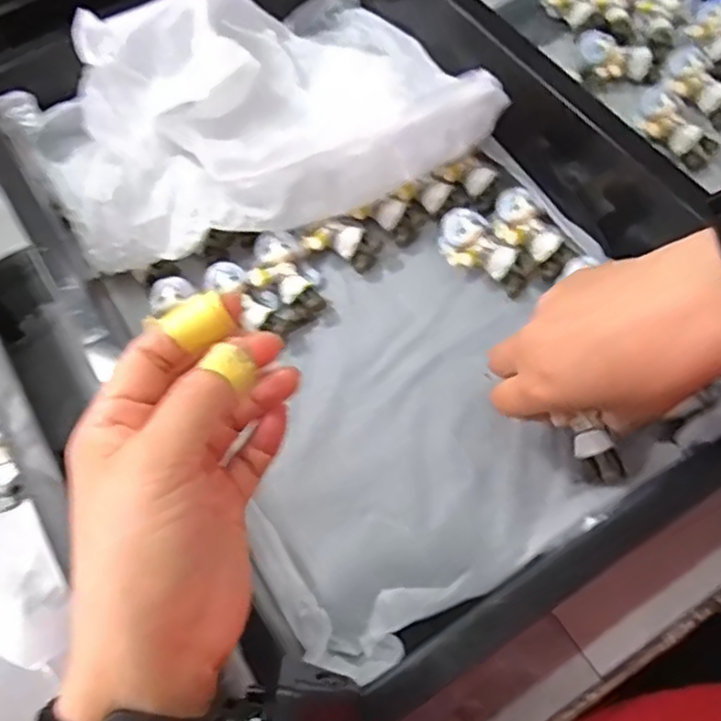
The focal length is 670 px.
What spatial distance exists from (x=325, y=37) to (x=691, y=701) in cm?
51.4

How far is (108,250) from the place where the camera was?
0.388 metres

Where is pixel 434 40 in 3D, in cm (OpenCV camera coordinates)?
(5.1, -22.5, 47.8)

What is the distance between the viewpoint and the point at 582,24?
51.4cm

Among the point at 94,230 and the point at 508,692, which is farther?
the point at 94,230

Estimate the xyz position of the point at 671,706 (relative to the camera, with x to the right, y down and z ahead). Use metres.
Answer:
(0.185, 0.207, 0.405)

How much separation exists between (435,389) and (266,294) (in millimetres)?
121

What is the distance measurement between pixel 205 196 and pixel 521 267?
0.200 meters

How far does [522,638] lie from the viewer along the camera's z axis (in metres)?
0.346

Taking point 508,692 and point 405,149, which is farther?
point 405,149

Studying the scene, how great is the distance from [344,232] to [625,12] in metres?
0.290

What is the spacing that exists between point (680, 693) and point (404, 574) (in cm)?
20.6

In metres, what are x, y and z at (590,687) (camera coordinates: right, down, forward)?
(0.113, 0.162, 0.335)

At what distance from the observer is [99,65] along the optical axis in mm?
395

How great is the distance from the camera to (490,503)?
0.367 meters

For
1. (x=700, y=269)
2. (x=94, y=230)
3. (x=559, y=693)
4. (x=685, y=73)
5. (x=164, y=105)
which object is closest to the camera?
(x=700, y=269)

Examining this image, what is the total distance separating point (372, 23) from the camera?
50.1 cm

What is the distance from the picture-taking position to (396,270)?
0.442 meters

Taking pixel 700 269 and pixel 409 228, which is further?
pixel 409 228

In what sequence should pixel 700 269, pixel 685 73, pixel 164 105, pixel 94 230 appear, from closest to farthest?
pixel 700 269 → pixel 94 230 → pixel 164 105 → pixel 685 73

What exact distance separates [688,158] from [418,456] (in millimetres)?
285

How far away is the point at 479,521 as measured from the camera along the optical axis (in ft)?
1.194

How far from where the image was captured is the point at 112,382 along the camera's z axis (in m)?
0.230
